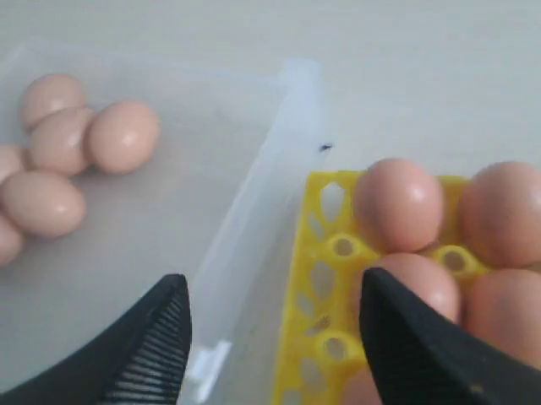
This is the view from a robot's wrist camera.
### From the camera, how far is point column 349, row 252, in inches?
7.8 inches.

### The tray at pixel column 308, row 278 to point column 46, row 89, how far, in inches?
9.4 inches.

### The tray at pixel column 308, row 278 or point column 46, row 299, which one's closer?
The tray at pixel column 308, row 278.

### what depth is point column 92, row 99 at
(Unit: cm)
35.6 centimeters.

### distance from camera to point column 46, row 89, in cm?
30.6 centimeters.

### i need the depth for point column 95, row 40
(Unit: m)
0.411 meters.

